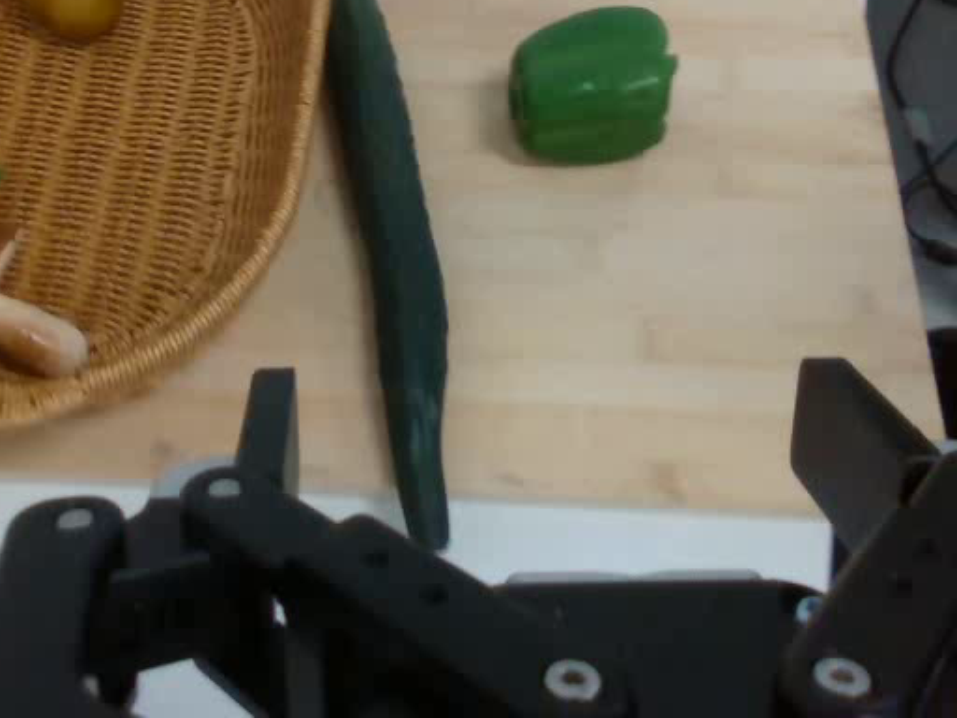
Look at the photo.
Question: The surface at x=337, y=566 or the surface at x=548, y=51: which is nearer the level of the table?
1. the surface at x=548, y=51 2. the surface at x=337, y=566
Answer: 1

